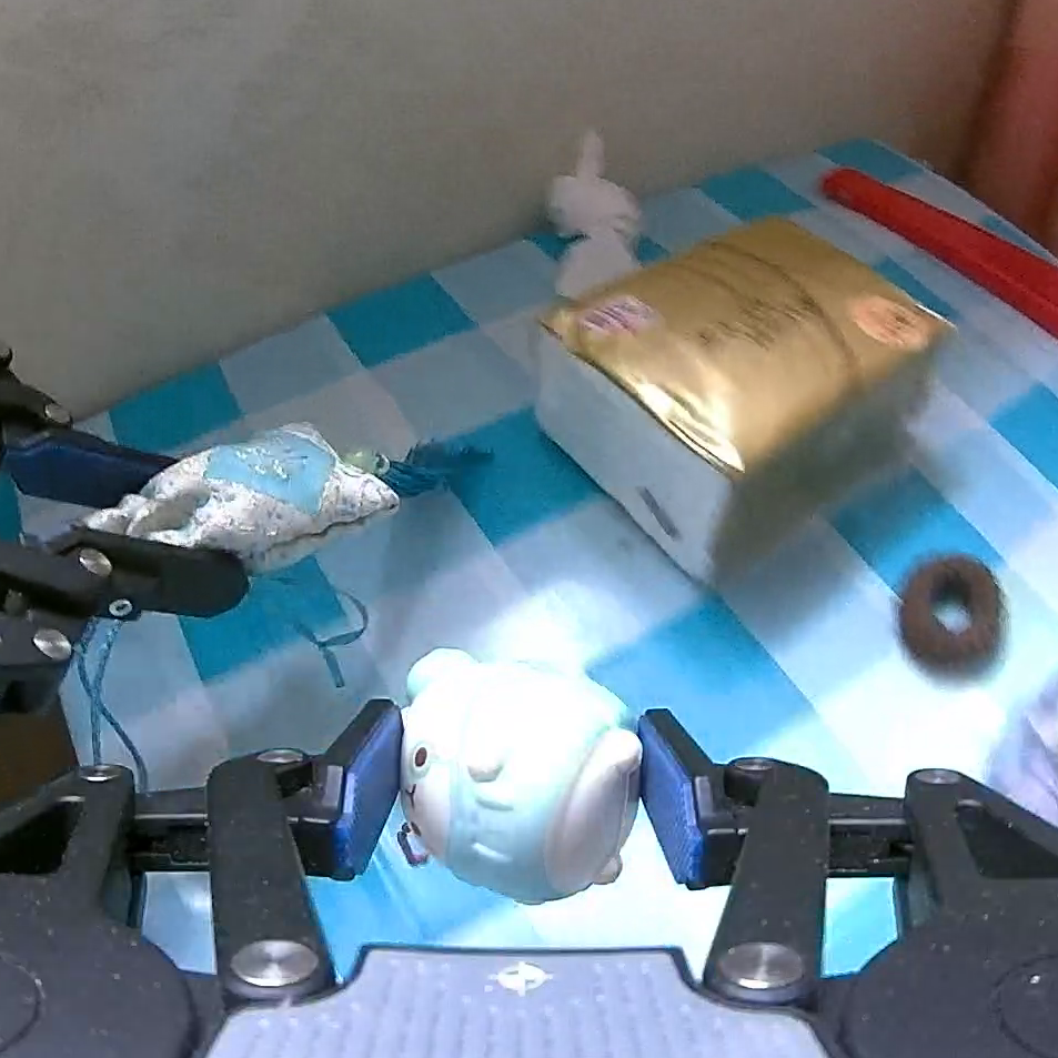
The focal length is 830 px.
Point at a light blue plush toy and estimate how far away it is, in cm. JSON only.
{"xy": [510, 772], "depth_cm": 12.1}
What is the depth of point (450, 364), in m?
0.357
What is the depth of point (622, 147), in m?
0.409
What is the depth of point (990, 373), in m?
0.360
